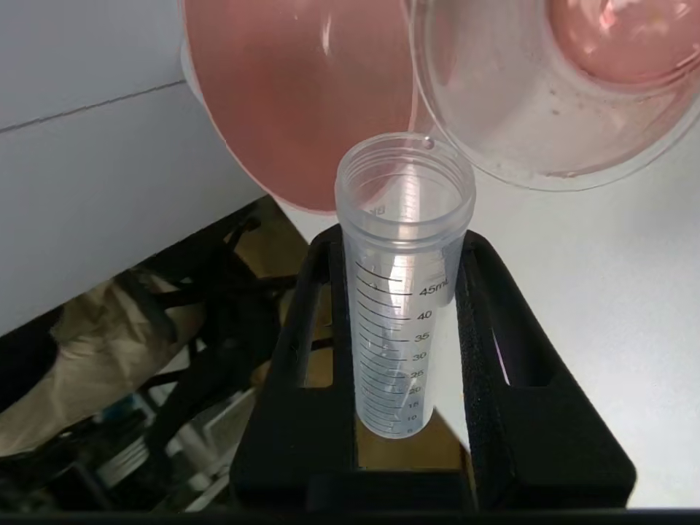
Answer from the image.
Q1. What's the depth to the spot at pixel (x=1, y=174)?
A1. 0.369 meters.

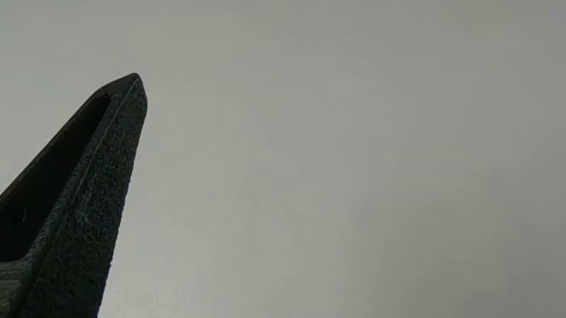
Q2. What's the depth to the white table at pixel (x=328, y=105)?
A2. 0.295 meters.

